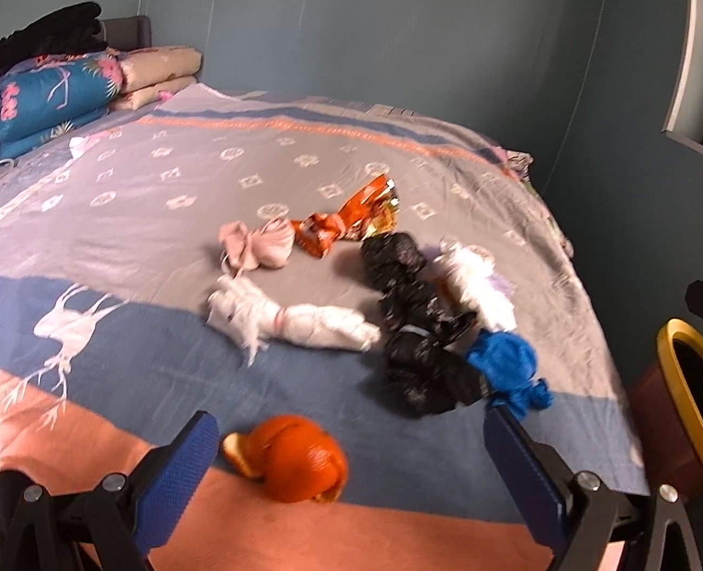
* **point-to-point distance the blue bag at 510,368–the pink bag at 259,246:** 260 mm
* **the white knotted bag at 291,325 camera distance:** 246 mm
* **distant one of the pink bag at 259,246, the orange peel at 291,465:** The pink bag
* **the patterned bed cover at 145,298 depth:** 279 mm
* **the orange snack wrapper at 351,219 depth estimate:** 392 mm
